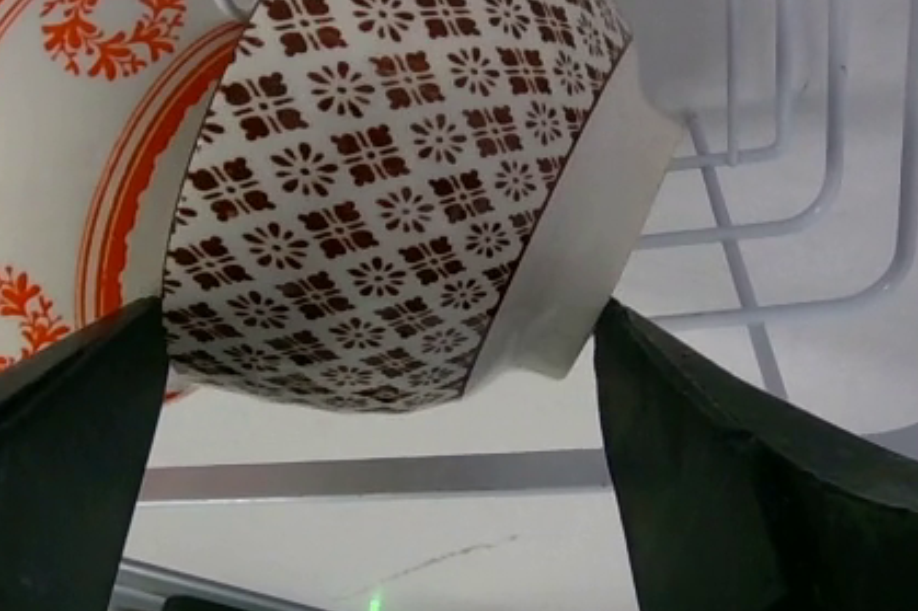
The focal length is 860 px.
Distance from the jaw tips to the patterned bowl at 426,64 along the approach axis? I need it in millimeters.
10
aim check on the patterned bowl at 426,64, tolerance 30 mm
True or false?
False
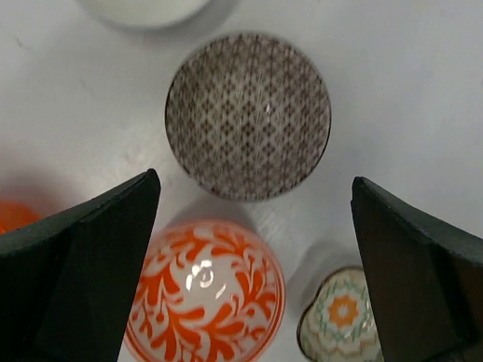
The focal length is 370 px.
Distance from the jaw tips to the brown-patterned bowl at 248,107 along the approach axis? I need it in millimeters.
125
aim check on the brown-patterned bowl at 248,107, tolerance 39 mm
True or false?
False
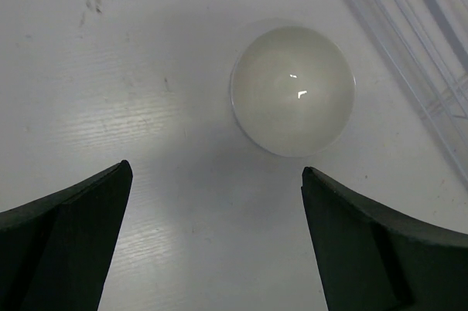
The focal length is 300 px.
Distance from the jaw tips to the rack at 435,64 along the approach axis? I need it in millimeters.
220
